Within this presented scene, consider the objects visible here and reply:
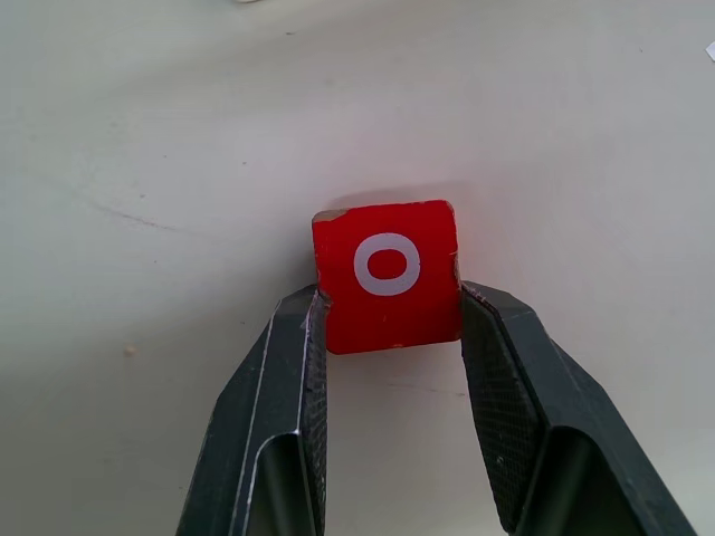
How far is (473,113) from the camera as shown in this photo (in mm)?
111

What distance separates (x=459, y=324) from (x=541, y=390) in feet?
0.11

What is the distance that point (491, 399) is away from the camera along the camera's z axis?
0.08 metres

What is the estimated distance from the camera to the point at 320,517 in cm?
7.0

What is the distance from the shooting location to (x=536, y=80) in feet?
0.37

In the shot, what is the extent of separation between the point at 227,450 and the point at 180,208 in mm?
68

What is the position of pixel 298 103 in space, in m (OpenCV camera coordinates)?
(-0.013, -0.041, 0.109)

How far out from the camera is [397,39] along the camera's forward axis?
11.0cm

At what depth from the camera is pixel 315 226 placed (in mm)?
96

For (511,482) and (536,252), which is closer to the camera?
(511,482)

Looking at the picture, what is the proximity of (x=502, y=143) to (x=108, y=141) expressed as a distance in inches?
3.87

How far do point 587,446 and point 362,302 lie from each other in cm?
5.0

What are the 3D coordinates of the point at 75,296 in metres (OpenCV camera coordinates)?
(-0.068, 0.007, 0.107)

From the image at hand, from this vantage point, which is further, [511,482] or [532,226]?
[532,226]

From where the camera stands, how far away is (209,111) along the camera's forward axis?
108mm

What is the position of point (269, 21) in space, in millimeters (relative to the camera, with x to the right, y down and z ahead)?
(-21, -61, 108)

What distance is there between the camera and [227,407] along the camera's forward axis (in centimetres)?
6.3

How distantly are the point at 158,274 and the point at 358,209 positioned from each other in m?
0.05

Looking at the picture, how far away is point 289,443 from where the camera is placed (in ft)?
0.20

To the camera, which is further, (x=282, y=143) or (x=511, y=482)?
(x=282, y=143)
